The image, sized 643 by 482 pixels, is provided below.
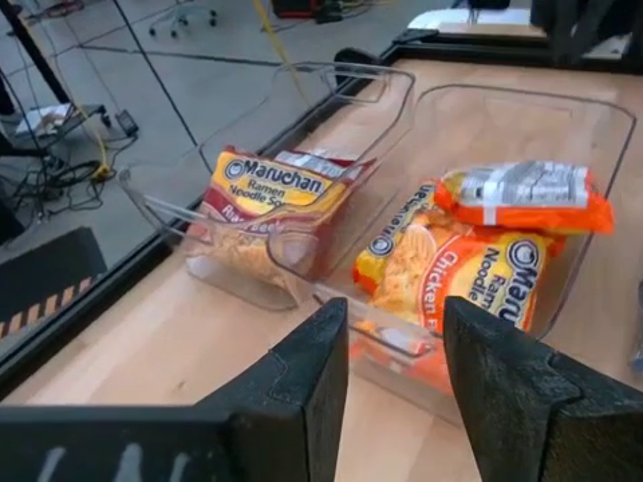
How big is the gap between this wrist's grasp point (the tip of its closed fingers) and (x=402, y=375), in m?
0.202

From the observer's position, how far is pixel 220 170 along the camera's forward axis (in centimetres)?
40.4

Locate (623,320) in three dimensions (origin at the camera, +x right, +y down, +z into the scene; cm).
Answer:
(21.5, 5.7, 28.9)

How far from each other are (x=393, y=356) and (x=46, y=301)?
71.62 inches

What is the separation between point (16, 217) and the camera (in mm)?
2156

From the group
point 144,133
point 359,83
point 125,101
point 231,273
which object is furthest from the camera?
point 125,101

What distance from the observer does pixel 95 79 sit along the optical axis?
3679 mm

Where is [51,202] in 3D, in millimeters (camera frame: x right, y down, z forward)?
(-1363, -194, 2306)

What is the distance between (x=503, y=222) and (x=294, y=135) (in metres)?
0.337

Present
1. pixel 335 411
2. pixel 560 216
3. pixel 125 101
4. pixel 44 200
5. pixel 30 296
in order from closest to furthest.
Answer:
pixel 335 411 → pixel 560 216 → pixel 30 296 → pixel 44 200 → pixel 125 101

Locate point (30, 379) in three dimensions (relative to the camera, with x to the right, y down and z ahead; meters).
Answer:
(-0.233, 0.112, 0.365)

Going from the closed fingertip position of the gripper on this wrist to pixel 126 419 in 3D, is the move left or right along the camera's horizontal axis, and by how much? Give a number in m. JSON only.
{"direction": "left", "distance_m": 0.035}

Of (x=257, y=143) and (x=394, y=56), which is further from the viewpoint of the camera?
(x=394, y=56)

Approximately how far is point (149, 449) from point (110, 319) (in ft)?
1.319

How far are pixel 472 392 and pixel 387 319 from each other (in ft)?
0.622

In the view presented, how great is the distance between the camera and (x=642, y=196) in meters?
0.376

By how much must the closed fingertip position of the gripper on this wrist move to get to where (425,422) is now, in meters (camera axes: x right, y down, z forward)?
(0.047, 0.095, 0.161)

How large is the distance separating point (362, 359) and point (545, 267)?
142 mm

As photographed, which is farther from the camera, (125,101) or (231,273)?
(125,101)

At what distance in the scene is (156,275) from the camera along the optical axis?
1.410 feet

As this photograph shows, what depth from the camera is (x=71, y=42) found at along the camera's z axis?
4373mm

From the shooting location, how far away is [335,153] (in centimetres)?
52.7

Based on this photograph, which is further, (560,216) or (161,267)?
(161,267)

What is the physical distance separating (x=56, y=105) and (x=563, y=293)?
3.264 meters

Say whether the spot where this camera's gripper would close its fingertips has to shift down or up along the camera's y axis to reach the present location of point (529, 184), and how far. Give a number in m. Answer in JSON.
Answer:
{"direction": "up", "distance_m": 0.057}

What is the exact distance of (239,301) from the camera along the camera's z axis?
1.254 ft

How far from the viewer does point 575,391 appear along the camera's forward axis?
58mm
